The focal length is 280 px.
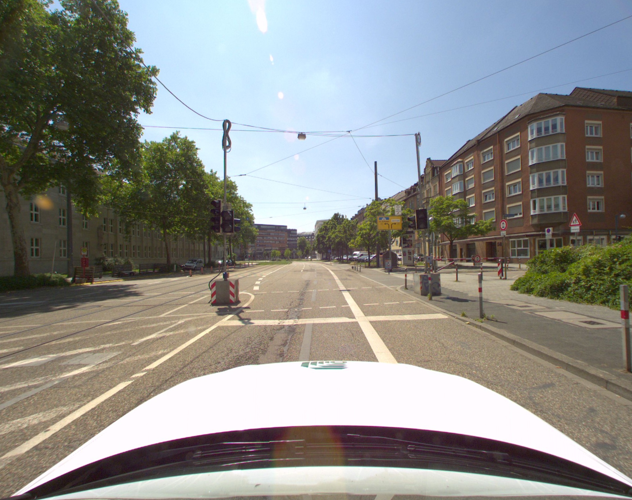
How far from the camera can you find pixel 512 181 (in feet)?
110

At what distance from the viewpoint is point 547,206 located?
29.3m

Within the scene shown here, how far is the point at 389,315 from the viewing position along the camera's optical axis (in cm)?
707

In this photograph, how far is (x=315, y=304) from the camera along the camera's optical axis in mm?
8996

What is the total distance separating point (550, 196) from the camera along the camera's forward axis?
95.9 feet

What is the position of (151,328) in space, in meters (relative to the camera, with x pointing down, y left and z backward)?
(1.74, 3.69, -6.36)

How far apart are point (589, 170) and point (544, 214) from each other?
268 inches

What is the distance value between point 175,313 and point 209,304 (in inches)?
55.4

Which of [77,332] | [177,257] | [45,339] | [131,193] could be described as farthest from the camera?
[177,257]

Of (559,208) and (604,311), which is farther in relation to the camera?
(559,208)

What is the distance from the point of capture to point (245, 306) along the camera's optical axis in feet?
29.2

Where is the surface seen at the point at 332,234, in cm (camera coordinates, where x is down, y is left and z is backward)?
(-310, -342, -5809)

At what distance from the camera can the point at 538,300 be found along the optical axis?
7.89m

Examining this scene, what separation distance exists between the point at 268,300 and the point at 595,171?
38642 mm

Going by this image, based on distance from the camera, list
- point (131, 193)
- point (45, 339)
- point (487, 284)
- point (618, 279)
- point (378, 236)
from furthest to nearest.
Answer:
1. point (131, 193)
2. point (378, 236)
3. point (487, 284)
4. point (618, 279)
5. point (45, 339)

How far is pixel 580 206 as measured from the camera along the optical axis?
2948cm

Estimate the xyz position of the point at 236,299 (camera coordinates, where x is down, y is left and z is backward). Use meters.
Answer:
(1.64, 2.66, -9.43)

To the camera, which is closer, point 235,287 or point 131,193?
point 235,287

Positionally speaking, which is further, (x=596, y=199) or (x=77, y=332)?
(x=596, y=199)

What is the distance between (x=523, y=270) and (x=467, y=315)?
596cm

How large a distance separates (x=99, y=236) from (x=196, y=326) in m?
40.4

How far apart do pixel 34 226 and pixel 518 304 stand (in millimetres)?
40076

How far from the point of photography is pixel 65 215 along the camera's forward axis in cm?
3281
